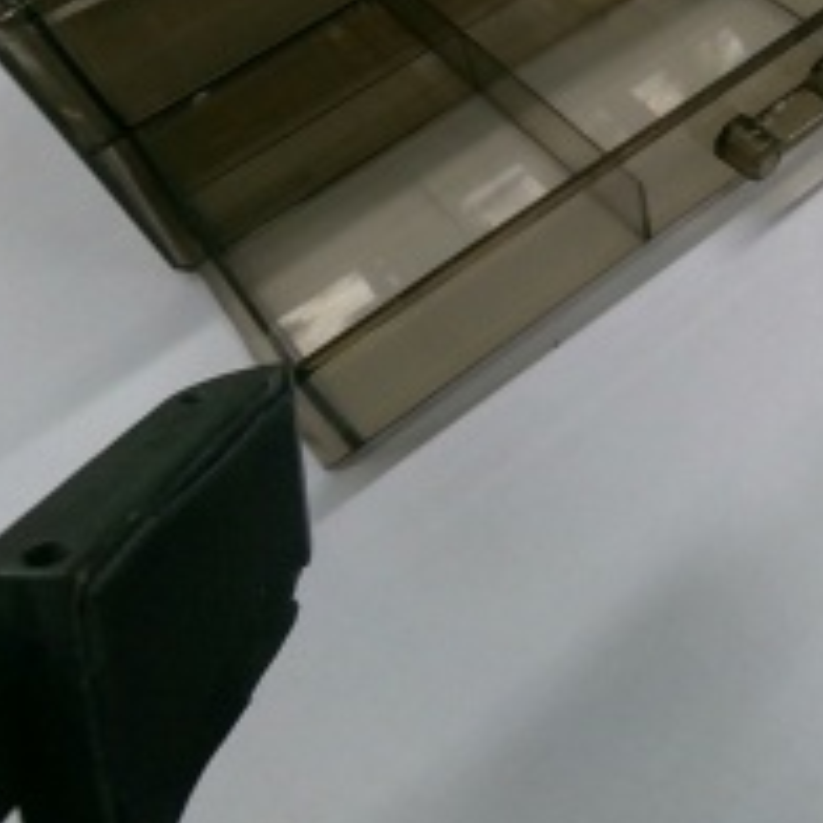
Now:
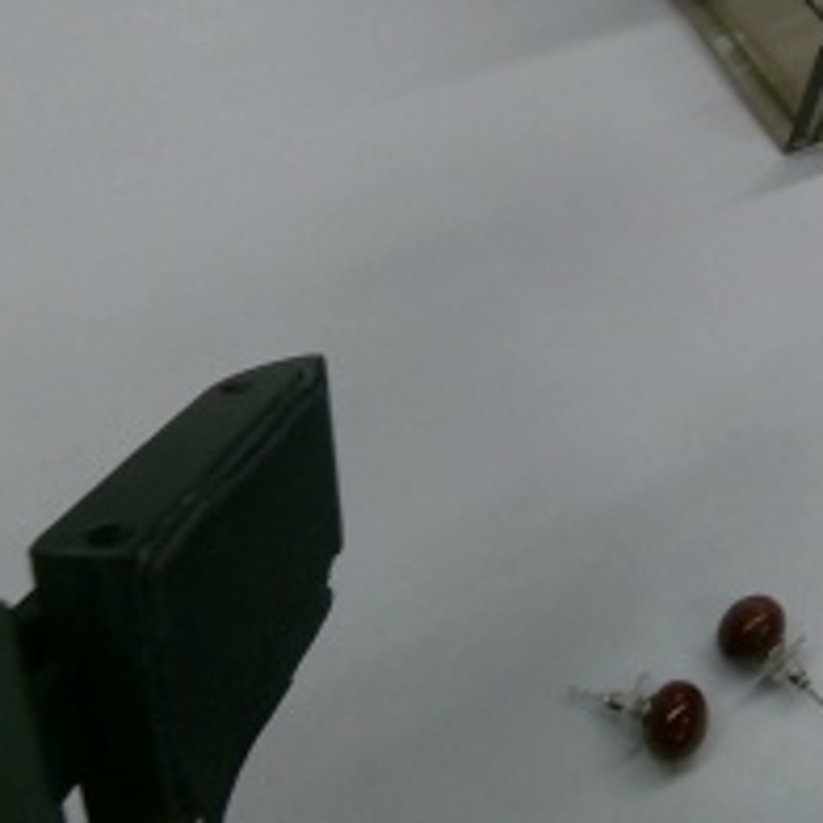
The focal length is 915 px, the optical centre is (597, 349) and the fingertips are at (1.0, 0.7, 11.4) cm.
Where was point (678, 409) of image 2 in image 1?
out of view
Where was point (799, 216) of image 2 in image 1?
[350, 545]
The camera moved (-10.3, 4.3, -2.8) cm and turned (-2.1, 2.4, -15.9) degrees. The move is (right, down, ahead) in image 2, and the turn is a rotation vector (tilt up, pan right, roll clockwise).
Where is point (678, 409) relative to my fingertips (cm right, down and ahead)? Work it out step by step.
Match in image 1: out of view, so can't triangulate
Depth ≈ 16.7 cm
Right of the camera = (x - centre x) * depth / focal length = (678 - 597) * 16.7 / 915 = 1.5 cm
Down from the camera = (y - centre y) * depth / focal length = (409 - 349) * 16.7 / 915 = 1.1 cm
Offset = (right, down, depth) - fingertips = (1.5, 1.1, 16.7) - (1.0, 0.7, 11.4) = (0.5, 0.4, 5.3) cm
If I closed now, would that point be between the fingertips? no
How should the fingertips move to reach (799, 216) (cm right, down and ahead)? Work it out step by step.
Match in image 1: (350, 545)
Lens distortion: small
Corrected for the turn = (350, 545) rotated by (2.1, -2.4, 15.9) degrees = (270, 432)
Shift in x = 270 - 799 = -529 px
Pixels from centre = 270 - 597 = -327 px
Depth = (focal length * move right - pixels from centre * move ahead) / shift = (915 * (-10.3) - (-327) * (-2.8)) / (-529) = (-9424.5 - 915.6) / (-529) = -10340.1 / (-529) = 19.5 cm
Right of the camera = (x - centre x) * depth / focal length = (799 - 597) * 19.5 / 915 = 4.3 cm
Down from the camera = (y - centre y) * depth / focal length = (216 - 349) * 19.5 / 915 = -2.8 cm
Offset = (right, down, depth) - fingertips = (4.3, -2.8, 19.5) - (1.0, 0.7, 11.4) = (3.3, -3.5, 8.1) cm
If I closed now, would that point be between the fingertips? no
